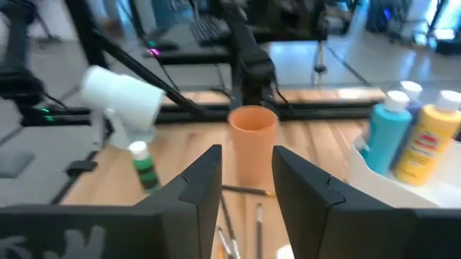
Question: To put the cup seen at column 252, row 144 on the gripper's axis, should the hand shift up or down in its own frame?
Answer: down

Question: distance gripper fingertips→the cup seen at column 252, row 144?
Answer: around 25.8 cm

